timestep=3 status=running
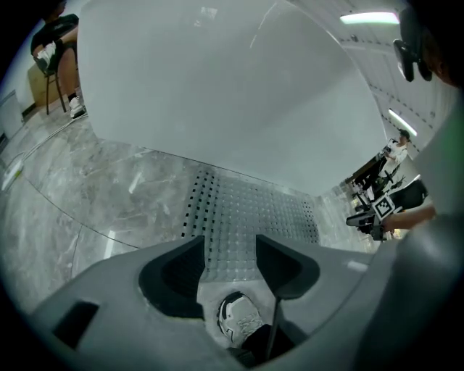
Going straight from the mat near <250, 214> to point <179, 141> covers 373 mm.
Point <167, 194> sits 322 mm from the camera.
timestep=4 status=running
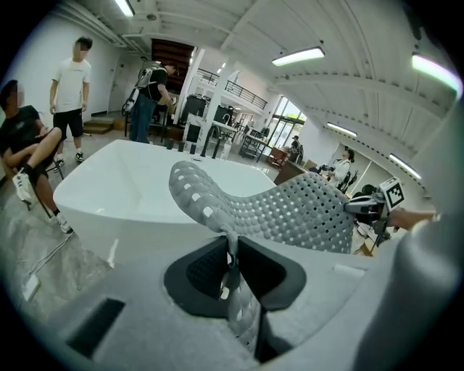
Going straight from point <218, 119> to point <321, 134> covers 5556 mm.
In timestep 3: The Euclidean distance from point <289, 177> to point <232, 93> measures 449 mm.
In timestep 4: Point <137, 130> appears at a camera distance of 1671 mm.
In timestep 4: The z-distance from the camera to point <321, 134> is 4670 mm.
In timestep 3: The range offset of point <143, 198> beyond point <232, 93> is 47 mm.
